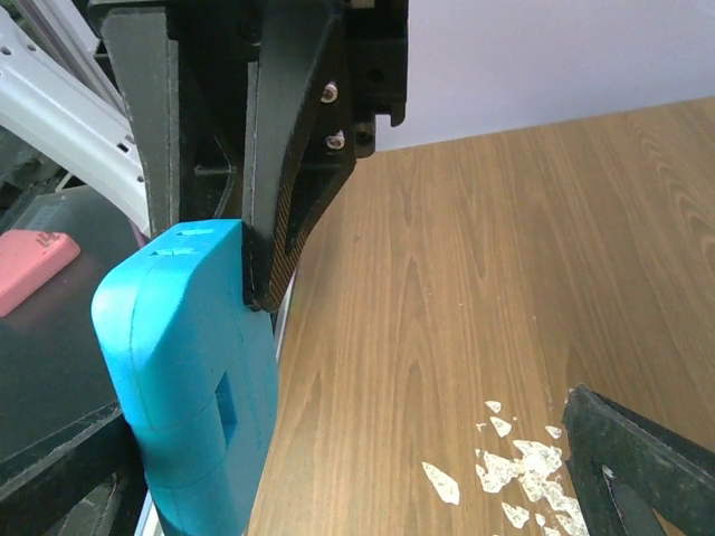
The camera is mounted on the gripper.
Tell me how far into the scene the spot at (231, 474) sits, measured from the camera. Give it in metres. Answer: The depth is 0.092m.
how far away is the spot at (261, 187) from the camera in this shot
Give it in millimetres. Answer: Maybe 107mm.
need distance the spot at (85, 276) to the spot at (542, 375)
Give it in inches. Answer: It's about 22.8in.
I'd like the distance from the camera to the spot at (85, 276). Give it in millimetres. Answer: Close to 592mm.
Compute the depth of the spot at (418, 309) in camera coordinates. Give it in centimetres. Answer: Roughly 43.1cm.
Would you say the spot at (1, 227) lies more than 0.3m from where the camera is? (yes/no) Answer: Yes
